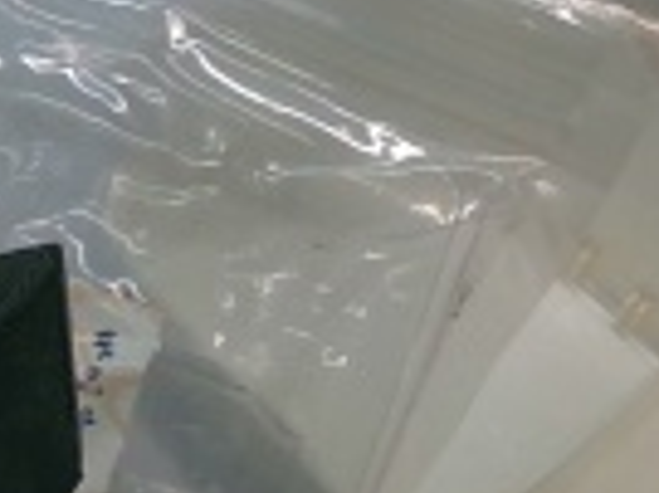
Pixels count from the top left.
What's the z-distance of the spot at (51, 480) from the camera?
About 91 mm from the camera.

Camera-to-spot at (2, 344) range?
About 81 mm from the camera.

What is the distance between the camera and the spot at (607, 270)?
It's about 337 mm away.

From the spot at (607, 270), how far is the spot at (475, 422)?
Best guess: 69 mm.

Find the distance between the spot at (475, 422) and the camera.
It's about 312 mm away.

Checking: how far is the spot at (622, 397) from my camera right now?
322 mm, roughly.

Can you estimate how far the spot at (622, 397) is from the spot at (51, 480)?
Around 259 mm.

